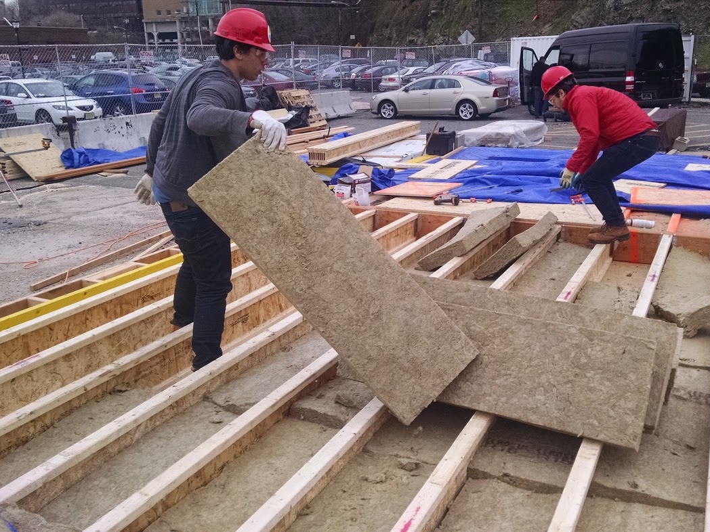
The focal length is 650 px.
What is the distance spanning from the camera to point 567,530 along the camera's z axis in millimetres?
1908

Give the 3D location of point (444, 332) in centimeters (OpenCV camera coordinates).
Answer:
(38, 28, 273)

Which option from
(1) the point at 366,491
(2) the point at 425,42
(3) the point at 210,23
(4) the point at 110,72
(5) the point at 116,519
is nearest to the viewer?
(5) the point at 116,519

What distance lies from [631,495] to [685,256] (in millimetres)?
3167

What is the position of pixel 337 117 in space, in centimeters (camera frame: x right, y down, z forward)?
(-51, -434, 1895)

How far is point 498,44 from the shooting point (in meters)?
25.1

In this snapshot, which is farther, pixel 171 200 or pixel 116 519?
pixel 171 200

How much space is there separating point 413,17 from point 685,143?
34363 millimetres

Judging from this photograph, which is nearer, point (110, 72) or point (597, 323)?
point (597, 323)

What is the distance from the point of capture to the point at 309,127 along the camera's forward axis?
13.7 meters

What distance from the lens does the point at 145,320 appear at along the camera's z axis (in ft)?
12.2

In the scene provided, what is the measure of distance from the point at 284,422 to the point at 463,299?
1.04 meters

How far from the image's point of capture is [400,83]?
22809mm

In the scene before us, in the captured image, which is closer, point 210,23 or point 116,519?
point 116,519

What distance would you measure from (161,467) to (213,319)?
80 centimetres

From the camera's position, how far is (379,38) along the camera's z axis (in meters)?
44.2

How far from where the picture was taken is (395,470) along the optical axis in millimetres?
2487

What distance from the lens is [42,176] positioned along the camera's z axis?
36.7 ft

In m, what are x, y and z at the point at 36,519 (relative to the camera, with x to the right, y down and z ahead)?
(-0.96, 0.76, 2.00)

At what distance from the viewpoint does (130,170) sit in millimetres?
11999

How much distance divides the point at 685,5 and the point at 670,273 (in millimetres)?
27281

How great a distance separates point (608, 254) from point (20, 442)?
4095 mm

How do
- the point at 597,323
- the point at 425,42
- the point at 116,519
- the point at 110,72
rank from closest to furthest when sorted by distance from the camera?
the point at 116,519
the point at 597,323
the point at 110,72
the point at 425,42
